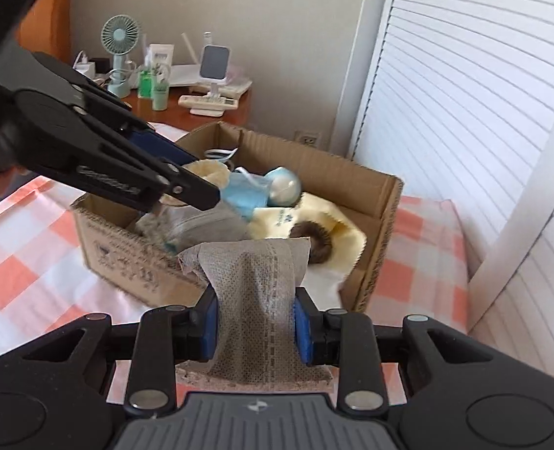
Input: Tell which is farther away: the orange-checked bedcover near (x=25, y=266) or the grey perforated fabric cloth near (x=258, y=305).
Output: orange-checked bedcover
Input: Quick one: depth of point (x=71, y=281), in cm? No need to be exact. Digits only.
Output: 31
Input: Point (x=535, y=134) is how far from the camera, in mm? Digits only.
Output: 347
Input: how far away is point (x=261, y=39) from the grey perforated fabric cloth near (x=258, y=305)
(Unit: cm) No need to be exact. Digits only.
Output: 98
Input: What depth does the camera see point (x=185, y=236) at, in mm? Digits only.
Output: 328
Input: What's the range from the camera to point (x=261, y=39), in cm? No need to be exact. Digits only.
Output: 94
